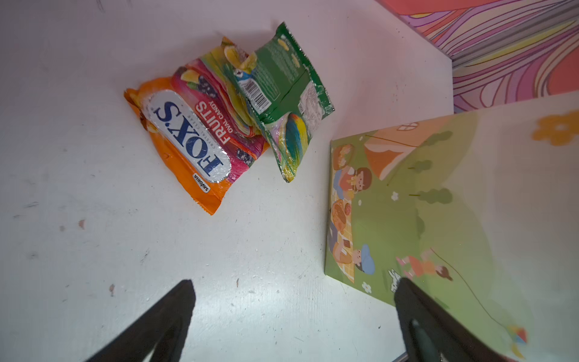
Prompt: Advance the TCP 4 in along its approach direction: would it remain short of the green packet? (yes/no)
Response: Yes

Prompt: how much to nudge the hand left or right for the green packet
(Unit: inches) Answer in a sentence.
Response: The lateral move that lines the hand up with the green packet is 0.5 in to the left.

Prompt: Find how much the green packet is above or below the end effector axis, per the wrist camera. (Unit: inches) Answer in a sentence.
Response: The up/down offset of the green packet from the tool axis, in the gripper's frame, is 3.0 in up.

